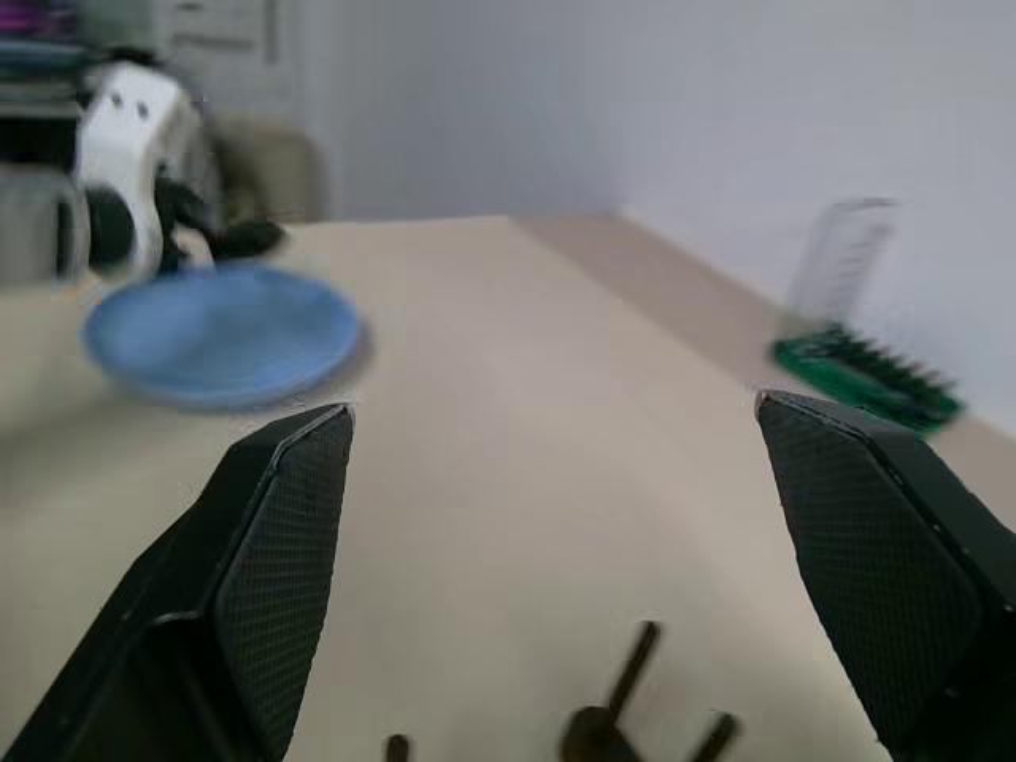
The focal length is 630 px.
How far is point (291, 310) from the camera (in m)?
0.514
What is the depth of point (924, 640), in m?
0.064
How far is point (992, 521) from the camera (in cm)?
6.2
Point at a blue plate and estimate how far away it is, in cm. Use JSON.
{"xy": [230, 337], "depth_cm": 47.5}
